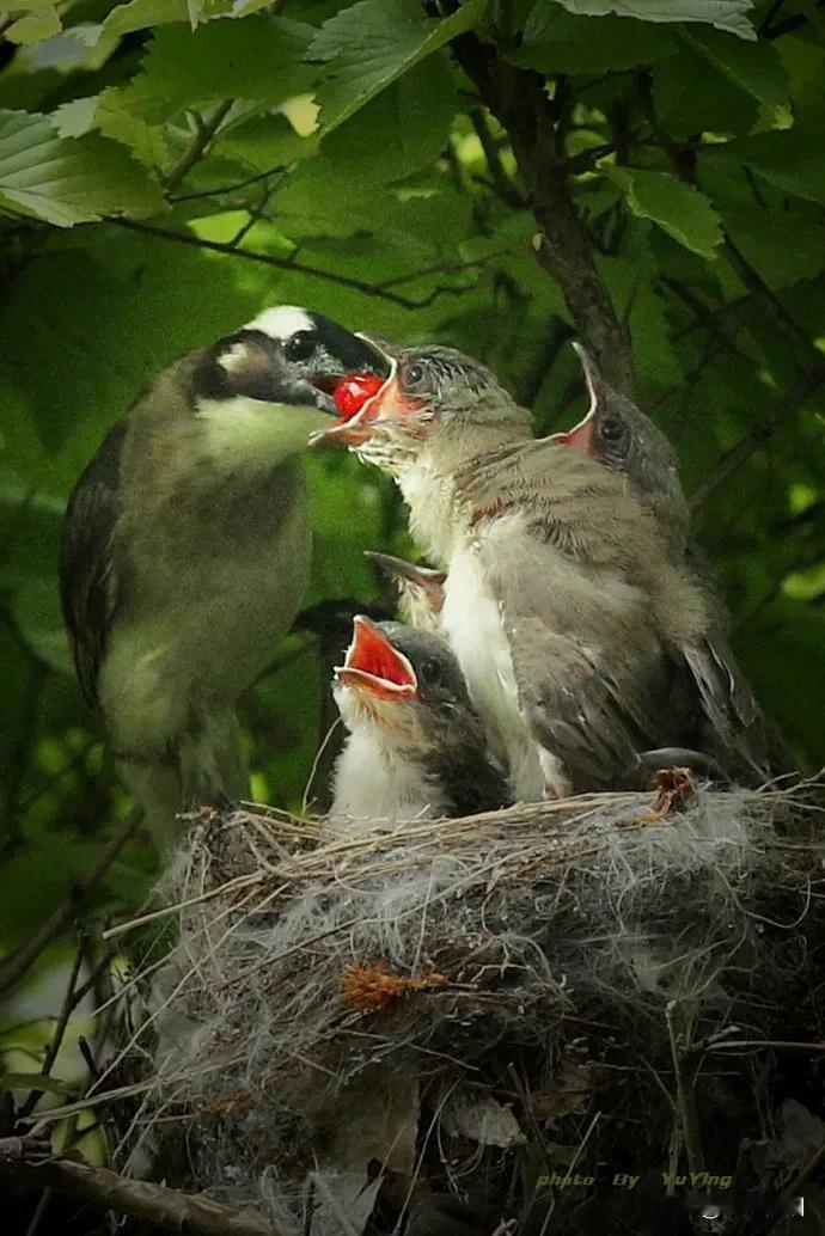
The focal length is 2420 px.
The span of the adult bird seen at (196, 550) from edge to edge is two inches.
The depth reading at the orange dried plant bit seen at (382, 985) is eighteen inches.
